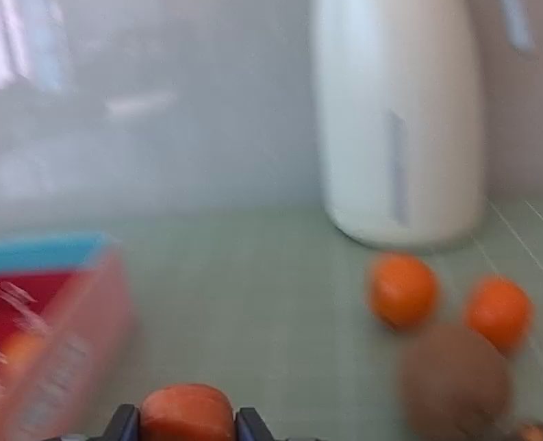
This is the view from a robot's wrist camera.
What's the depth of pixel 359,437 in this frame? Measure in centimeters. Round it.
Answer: About 21 centimeters
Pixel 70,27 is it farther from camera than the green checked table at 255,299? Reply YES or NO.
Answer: YES
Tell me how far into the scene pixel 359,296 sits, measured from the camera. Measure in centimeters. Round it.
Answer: About 32 centimeters
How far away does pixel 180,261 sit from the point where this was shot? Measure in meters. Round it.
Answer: About 0.40 meters
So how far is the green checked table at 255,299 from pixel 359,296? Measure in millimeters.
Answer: About 69 millimeters
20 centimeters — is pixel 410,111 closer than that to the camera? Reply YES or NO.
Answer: NO
